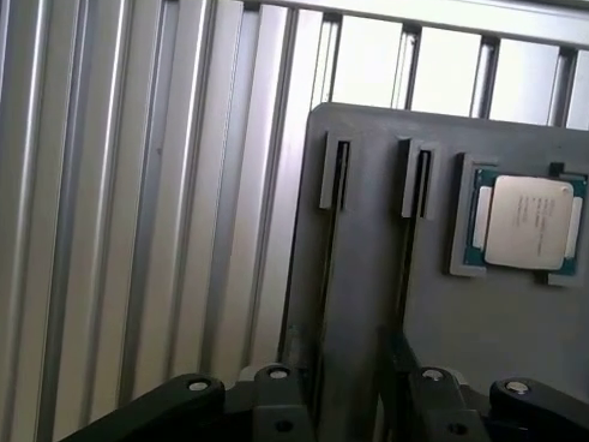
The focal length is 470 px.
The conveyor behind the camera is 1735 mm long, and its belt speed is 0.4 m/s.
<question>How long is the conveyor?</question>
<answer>The conveyor is 1735 mm long.</answer>
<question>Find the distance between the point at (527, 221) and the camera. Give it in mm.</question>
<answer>215</answer>
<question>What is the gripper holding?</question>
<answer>The gripper doesn't appear to be holding anything.</answer>
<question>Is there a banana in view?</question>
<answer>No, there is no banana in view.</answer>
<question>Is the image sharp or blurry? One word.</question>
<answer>Blurry</answer>
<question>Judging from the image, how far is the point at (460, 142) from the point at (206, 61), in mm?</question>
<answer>131</answer>
